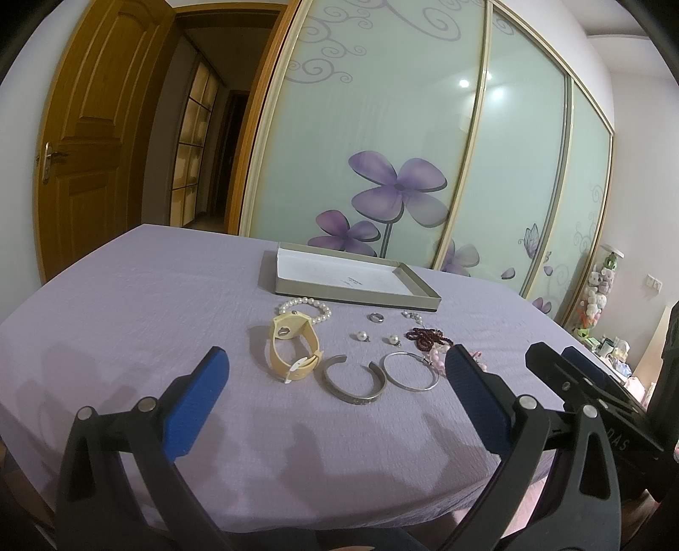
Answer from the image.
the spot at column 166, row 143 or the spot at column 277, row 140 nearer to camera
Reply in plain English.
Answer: The closer one is the spot at column 277, row 140.
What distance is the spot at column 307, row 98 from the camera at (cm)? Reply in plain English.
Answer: Its depth is about 76.2 cm.
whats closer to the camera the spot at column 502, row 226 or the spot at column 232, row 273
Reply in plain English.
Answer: Looks like the spot at column 232, row 273.
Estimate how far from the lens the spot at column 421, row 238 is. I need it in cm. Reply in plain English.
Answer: It's about 106.4 cm away.
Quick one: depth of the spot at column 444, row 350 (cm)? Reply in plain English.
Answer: 33.7 cm, roughly.
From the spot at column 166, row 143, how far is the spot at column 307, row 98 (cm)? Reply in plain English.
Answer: Roughly 184.9 cm in a straight line.
